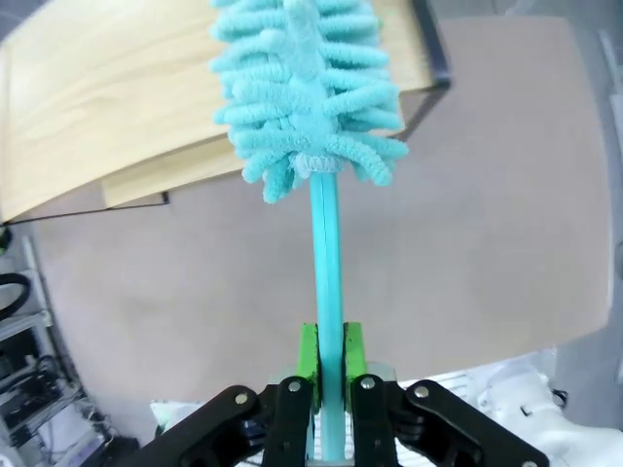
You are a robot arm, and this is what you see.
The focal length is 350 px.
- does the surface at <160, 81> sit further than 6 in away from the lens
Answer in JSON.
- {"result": true}
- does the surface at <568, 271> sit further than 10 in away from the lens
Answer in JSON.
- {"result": true}
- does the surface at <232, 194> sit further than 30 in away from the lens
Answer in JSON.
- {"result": false}
